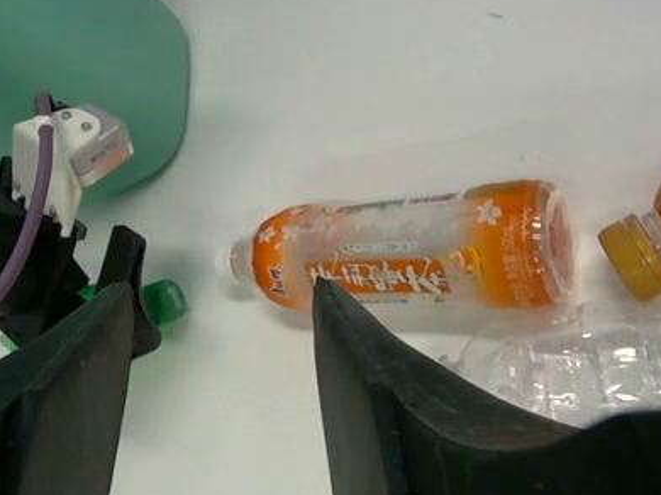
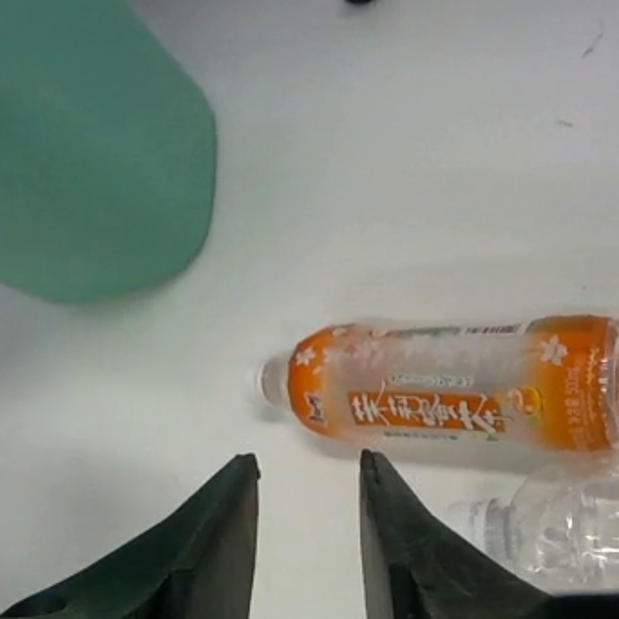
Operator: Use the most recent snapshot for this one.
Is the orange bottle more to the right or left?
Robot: Right
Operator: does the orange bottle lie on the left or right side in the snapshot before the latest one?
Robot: Right
